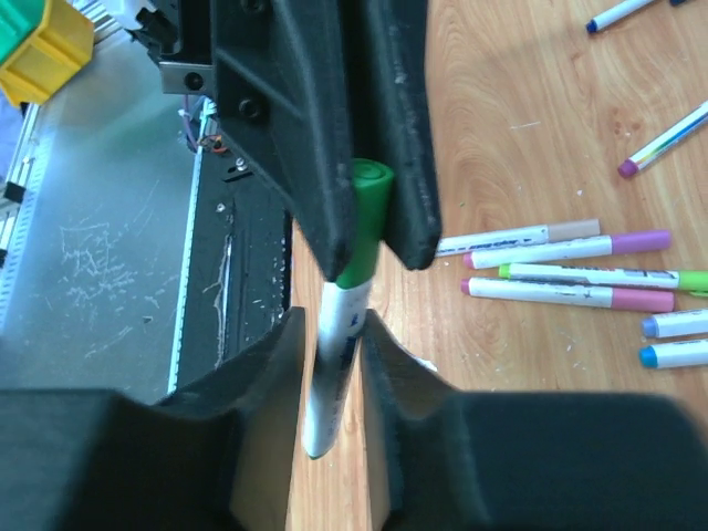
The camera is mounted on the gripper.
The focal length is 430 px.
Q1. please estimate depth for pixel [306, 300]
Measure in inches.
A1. 14.5 in

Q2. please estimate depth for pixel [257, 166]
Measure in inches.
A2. 4.8 in

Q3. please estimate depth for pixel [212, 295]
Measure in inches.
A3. 16.5 in

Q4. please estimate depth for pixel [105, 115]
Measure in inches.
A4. 25.5 in

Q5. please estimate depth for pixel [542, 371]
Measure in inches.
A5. 10.6 in

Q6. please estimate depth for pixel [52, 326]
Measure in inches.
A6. 20.7 in

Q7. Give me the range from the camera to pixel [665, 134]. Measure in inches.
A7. 10.7 in

